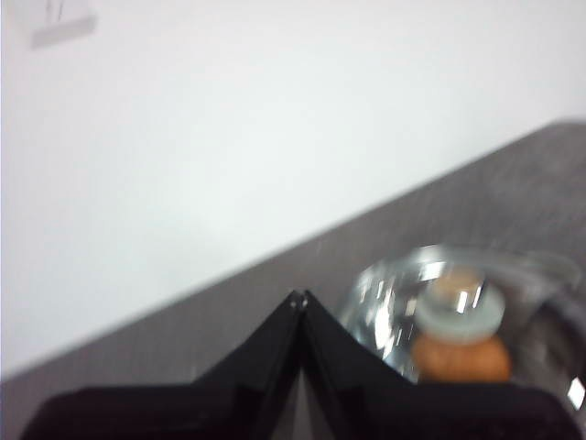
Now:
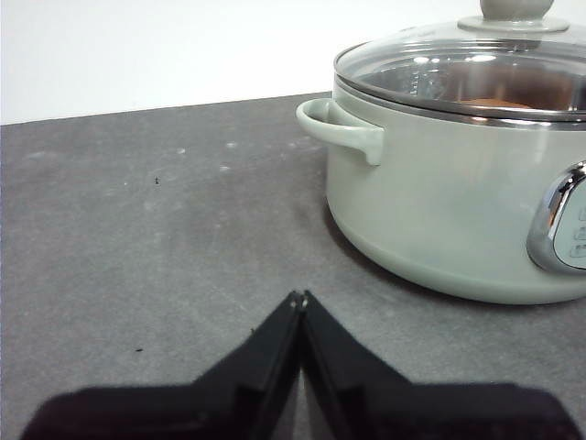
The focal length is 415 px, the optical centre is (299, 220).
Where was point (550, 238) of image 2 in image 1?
out of view
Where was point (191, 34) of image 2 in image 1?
[166, 247]
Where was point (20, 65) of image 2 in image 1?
[18, 327]
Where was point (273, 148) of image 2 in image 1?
hidden
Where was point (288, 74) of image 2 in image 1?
[258, 244]
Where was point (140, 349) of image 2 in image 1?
out of view
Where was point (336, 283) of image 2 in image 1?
out of view
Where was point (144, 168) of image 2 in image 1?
hidden
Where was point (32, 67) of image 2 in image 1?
[30, 325]
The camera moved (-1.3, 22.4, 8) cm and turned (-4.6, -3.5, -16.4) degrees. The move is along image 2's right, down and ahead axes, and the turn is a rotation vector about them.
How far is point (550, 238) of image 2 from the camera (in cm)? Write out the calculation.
In image 1: out of view, so can't triangulate
Depth by eye ≈ 22.8 cm
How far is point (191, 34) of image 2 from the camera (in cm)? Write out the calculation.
In image 1: (166, 247)
Lens distortion: small
With the camera's turn undone = (166, 247) rotated by (4.6, 3.5, 16.4) degrees = (195, 179)
Shift in y = 179 − 34 = 145 px
Pixels from centre = 179 − 220 = -41 px
Depth = (focal length × move down − pixels from centre × move ahead) ÷ shift = (415 × 22.4 − (-41) × 8) ÷ 145 = (9296 − (-328)) ÷ 145 = 9624 ÷ 145 = 66.4 cm
